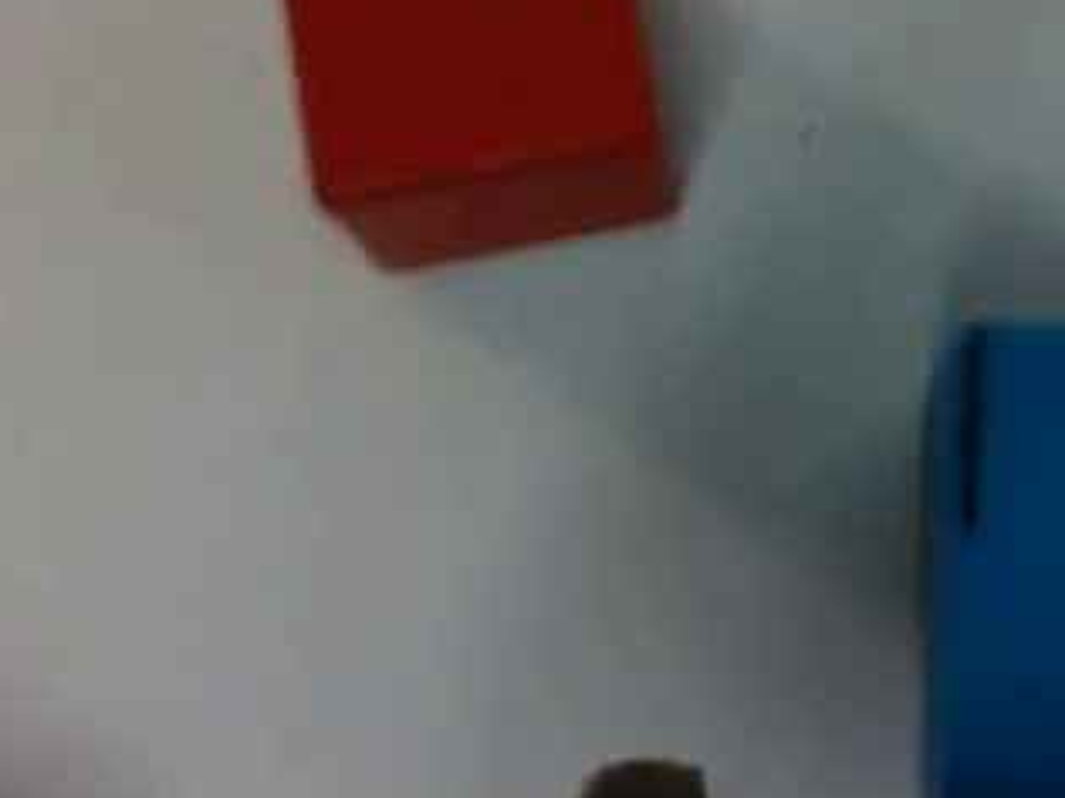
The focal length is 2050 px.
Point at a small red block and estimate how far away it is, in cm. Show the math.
Location: (464, 15)
Edges: (300, 90), (638, 22)
Span in pixels = sqrt((638 - 300)^2 + (90 - 22)^2) = 345 px
True span: about 2.9 cm
Depth = focal length * true span / span in pixels = 2050 * 2.9 / 345 = 17.2 cm
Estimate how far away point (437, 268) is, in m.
0.20
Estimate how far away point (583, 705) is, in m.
0.19
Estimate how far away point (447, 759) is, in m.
0.19
